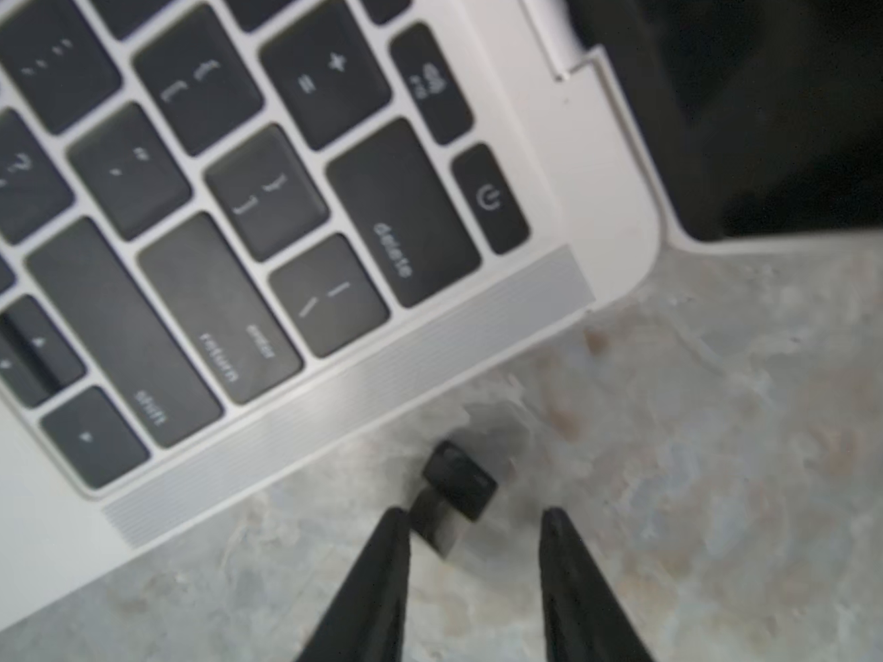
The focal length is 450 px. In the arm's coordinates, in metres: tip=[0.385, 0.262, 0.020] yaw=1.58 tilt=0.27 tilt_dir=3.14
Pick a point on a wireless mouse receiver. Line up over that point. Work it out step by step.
Wireless mouse receiver: at (455, 486)
Spot straight below the gripper: (482, 518)
Offset right in the picture ≈ -0.006 m
Offset up in the picture ≈ 0.007 m
Picture right, in the arm's axes = (cos(yaw), sin(yaw)) = (cos(1.58), sin(1.58)) = (-0.009, 1.000)
Picture up, in the arm's axes = (-sin(yaw), cos(yaw)) = (-1.000, -0.009)
Move = offset right × picture right + offset up × picture up = -0.006 × (-0.009, 1.000) + 0.007 × (-1.000, -0.009) = (-0.007, -0.006) m
Goal = tip + move = (0.385, 0.262) + (-0.007, -0.006) = (0.378, 0.256) m
Length of the move = √((-0.007)² + (-0.006)²) = 0.009 m
Already lined up (within 0.02 m)? 0.009 < 0.02, so yes
